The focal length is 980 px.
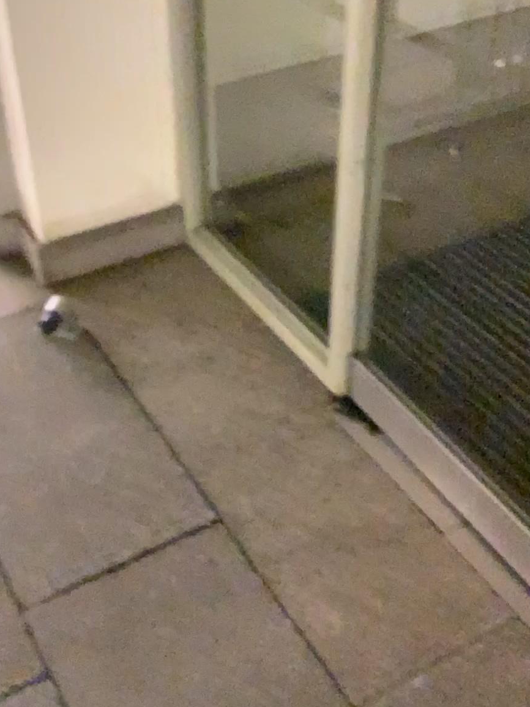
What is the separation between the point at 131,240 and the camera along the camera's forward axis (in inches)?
90.2

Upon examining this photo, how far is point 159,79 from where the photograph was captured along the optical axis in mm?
2073

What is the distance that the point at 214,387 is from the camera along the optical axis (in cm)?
198

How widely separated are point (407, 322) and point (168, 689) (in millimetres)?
998

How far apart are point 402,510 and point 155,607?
0.46 meters

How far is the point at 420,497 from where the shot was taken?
1749 mm

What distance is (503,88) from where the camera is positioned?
2806mm

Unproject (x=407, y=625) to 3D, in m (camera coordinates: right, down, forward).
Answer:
(0.22, 0.42, 1.54)

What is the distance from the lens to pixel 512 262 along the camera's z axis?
234 cm

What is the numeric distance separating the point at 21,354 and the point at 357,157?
34.6 inches

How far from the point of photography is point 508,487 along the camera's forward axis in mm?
1777

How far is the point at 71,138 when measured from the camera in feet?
6.83

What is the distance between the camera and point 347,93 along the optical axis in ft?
5.00

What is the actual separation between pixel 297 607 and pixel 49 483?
1.68 ft

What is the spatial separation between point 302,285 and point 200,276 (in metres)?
0.26

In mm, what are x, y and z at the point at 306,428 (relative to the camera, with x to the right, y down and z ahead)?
(79, 142, 1892)

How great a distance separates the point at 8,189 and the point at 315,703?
1.35m

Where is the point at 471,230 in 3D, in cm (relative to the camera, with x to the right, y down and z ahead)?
(51, -31, 245)
